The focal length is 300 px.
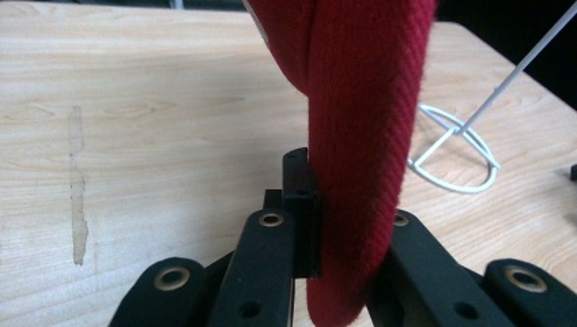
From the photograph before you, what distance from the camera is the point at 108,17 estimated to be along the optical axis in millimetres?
354

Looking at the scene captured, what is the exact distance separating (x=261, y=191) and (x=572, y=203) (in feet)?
1.199

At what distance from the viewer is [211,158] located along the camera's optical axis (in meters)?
0.260

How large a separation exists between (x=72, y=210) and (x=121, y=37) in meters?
0.224

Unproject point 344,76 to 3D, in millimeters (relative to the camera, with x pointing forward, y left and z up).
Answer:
(64, -12, 19)

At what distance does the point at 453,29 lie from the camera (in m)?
0.619

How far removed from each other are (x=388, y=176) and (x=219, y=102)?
10.60 inches

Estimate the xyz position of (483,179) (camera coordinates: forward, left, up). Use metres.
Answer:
(0.331, -0.220, -0.017)

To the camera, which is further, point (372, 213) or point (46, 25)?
point (46, 25)

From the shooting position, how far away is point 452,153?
34.6 centimetres

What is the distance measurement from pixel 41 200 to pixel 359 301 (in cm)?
23.0

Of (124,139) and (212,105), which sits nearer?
(124,139)

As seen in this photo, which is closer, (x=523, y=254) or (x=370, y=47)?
(x=370, y=47)

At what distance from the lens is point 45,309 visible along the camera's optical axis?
0.167 metres

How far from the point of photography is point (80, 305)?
17.2cm

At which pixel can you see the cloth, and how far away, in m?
(361,136), 0.063 m

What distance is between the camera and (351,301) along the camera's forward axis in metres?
0.075

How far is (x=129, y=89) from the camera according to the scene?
0.945ft
